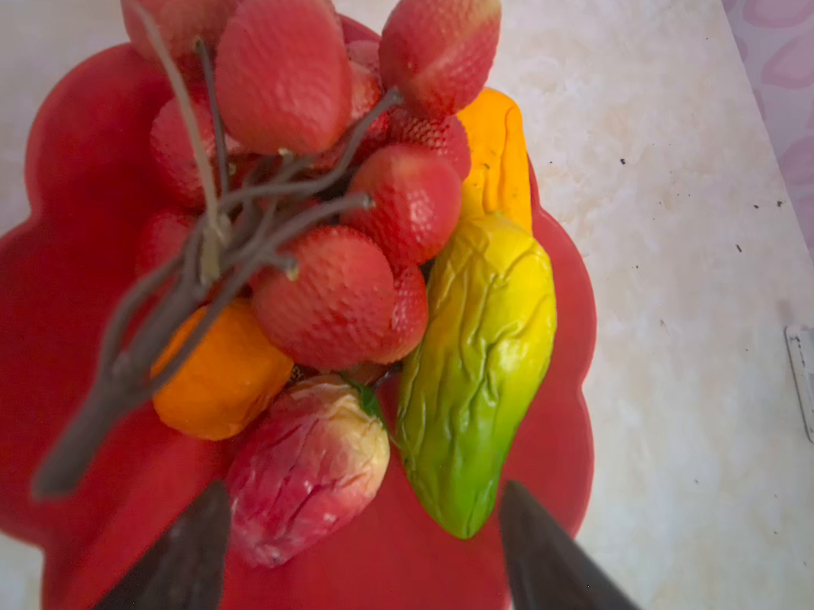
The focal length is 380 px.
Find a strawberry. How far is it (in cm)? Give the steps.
Location: (308, 463)
Endpoints: (260, 422), (339, 529)
Size in pixels = √((339 − 260)² + (529 − 422)²) = 133 px
Actual size ≈ 4.6 cm
Depth = focal length × actual size / size in pixels = 380 × 4.6 / 133 = 13.1 cm
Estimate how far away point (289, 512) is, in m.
0.133
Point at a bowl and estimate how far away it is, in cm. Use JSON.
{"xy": [9, 358], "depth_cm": 11.2}
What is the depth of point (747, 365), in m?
0.338
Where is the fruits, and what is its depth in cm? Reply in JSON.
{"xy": [326, 299], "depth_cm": 9.6}
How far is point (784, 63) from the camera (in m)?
0.462
